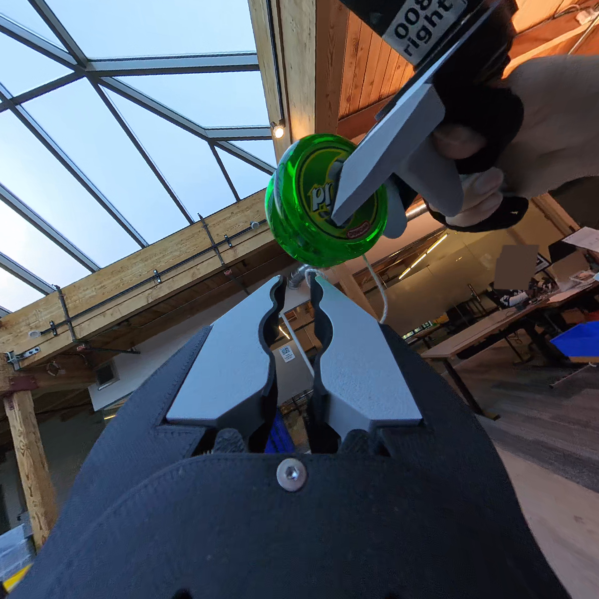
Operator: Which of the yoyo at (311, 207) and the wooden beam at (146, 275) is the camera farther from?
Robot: the wooden beam
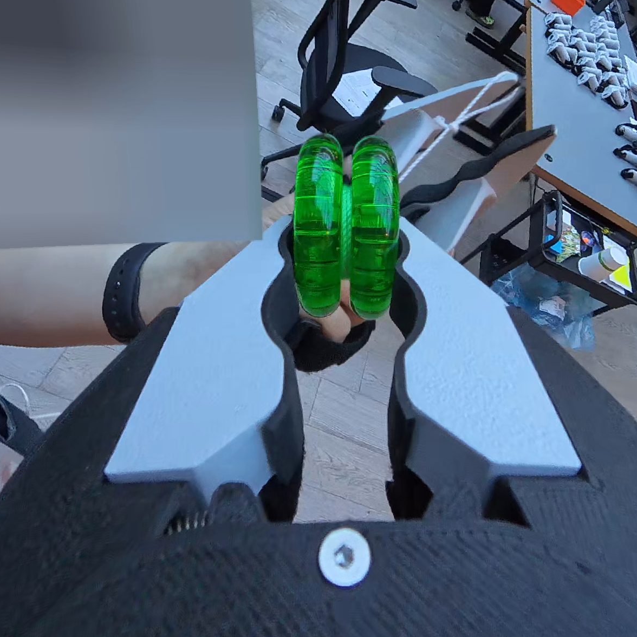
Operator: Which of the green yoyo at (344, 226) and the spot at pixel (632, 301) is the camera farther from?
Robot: the spot at pixel (632, 301)
